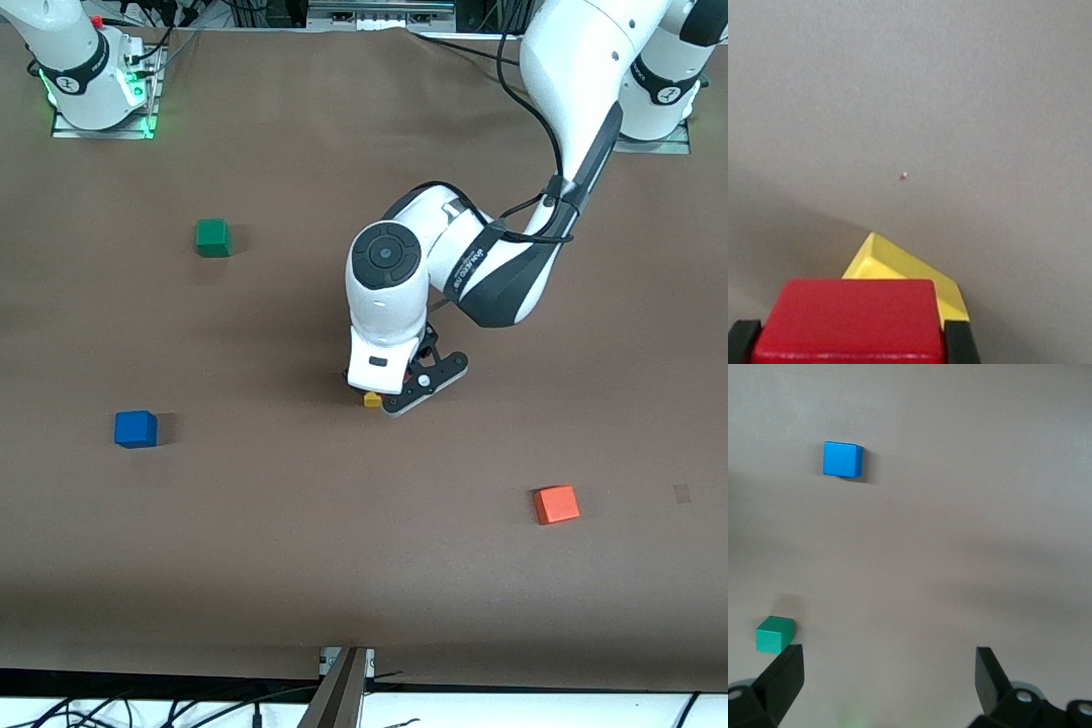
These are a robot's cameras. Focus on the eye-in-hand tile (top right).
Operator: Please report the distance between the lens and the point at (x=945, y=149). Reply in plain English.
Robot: Its depth is about 26.7 centimetres.
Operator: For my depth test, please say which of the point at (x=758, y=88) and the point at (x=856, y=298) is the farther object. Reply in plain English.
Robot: Probably the point at (x=758, y=88).
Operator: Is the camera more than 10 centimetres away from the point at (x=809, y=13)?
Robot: yes
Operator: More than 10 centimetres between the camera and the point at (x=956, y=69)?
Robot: yes
